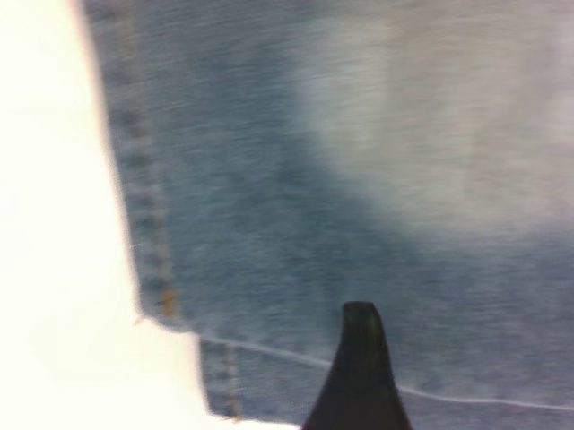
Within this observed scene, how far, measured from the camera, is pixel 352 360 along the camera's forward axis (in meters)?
0.098
